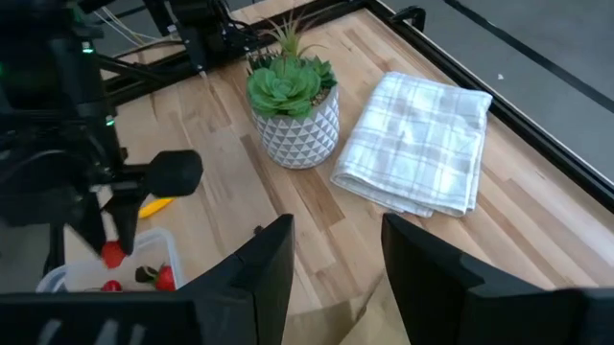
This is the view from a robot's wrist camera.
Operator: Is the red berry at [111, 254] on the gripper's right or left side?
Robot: left
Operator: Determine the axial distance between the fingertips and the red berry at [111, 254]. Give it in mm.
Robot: 156 mm
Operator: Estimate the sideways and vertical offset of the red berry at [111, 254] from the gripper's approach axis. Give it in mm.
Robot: left by 205 mm and down by 123 mm
